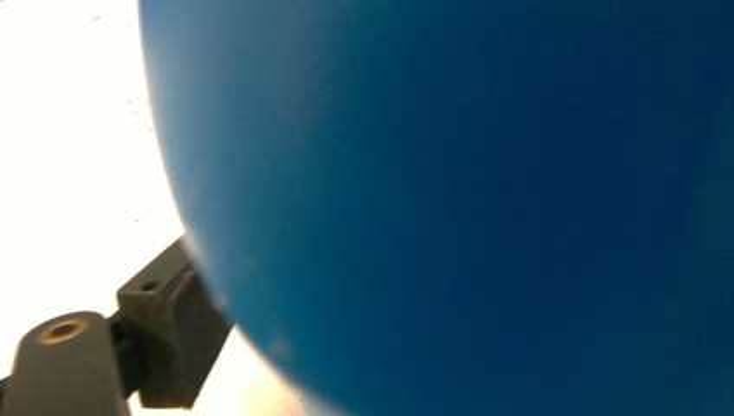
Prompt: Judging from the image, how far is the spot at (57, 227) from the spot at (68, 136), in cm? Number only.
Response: 6.7

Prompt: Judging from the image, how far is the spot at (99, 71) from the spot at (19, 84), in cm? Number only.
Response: 4.6

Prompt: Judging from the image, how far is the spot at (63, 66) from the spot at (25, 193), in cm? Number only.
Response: 11.4

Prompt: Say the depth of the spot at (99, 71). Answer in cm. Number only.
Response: 25.5

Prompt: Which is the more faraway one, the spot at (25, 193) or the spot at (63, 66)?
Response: spot at (63, 66)

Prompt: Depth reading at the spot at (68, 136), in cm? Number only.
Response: 21.9

